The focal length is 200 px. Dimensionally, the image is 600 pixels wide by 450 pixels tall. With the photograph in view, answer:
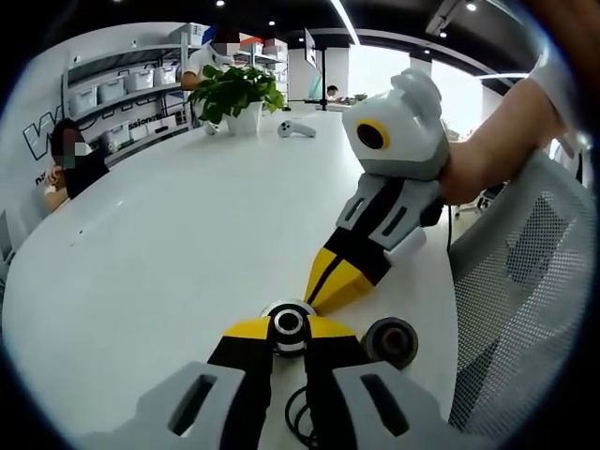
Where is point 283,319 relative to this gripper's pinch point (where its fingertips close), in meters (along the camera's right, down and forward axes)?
(-0.013, 0.004, 0.011)

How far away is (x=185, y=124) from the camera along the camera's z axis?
1.89 m

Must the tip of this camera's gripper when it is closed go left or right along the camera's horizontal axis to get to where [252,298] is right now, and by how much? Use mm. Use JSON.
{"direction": "left", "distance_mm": 41}

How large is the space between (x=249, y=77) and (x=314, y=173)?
522mm

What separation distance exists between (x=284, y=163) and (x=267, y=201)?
0.526 ft

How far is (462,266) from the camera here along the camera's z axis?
0.18 meters

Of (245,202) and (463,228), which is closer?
(245,202)

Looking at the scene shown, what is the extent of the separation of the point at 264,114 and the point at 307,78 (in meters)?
4.16

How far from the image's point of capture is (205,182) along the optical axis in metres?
0.35

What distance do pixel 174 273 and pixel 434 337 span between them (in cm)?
25.4

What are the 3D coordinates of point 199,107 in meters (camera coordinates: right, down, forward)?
(-0.373, -0.462, 0.587)

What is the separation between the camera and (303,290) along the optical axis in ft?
0.55

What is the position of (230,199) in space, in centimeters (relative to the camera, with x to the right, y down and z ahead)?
(-10.3, -4.5, 29.2)

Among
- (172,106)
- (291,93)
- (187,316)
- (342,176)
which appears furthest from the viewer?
(291,93)

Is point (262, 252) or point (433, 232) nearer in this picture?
point (262, 252)

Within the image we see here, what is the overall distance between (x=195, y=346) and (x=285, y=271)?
106mm

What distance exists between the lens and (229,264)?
0.19 meters

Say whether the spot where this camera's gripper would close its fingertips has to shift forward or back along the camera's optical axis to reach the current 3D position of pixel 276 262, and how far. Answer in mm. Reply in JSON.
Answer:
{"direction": "forward", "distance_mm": 76}

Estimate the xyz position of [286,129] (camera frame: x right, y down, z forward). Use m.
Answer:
(-0.036, -0.331, 0.609)

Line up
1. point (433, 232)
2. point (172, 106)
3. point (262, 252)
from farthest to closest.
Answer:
point (172, 106), point (433, 232), point (262, 252)

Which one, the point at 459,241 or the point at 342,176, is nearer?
the point at 459,241

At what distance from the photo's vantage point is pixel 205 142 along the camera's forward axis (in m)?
0.64

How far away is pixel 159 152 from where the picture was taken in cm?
62.7

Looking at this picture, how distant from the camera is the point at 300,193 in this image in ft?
0.99

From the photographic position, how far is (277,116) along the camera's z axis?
1151 millimetres

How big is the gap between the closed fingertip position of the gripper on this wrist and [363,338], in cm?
4.7
